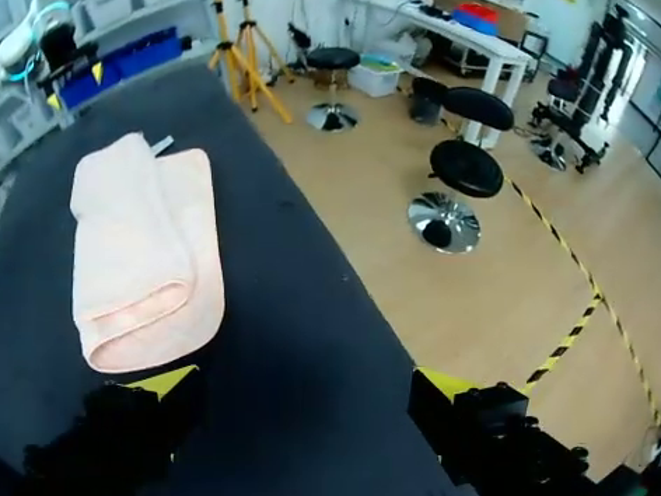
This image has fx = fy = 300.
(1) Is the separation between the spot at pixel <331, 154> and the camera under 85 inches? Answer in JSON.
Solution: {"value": true}
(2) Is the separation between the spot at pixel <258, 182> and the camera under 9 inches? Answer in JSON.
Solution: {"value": false}
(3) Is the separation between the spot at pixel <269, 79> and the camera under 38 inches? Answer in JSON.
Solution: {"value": false}
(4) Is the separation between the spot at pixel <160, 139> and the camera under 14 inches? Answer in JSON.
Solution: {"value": false}
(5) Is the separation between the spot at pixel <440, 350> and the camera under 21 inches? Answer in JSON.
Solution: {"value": false}
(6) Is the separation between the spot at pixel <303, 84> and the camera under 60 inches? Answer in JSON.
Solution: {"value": false}
